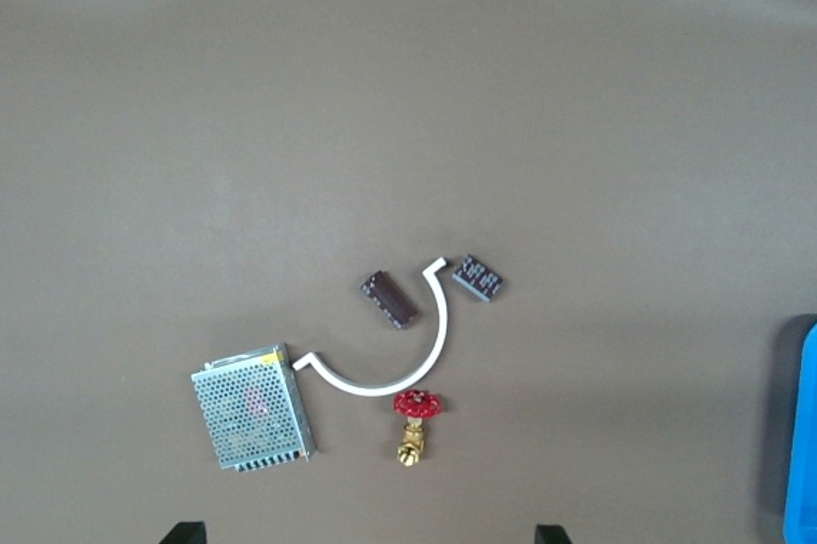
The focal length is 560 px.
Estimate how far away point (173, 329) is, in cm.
62.5
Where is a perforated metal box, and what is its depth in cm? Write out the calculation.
Pixel: (249, 400)
Opposite edges: (237, 357), (269, 464)
Apparent size = sqrt((269 - 237)^2 + (464 - 357)^2) = 112 px
True size ≈ 12.2 cm
Depth = focal length * true size / apparent size = 560 * 12.2 / 112 = 61.0 cm
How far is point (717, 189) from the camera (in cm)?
56.3
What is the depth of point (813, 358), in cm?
54.4
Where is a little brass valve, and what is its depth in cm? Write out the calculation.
Pixel: (418, 404)
Opposite edges: (416, 389), (422, 456)
Apparent size = sqrt((422 - 416)^2 + (456 - 389)^2) = 67 px
True size ≈ 7.3 cm
Depth = focal length * true size / apparent size = 560 * 7.3 / 67 = 61.0 cm
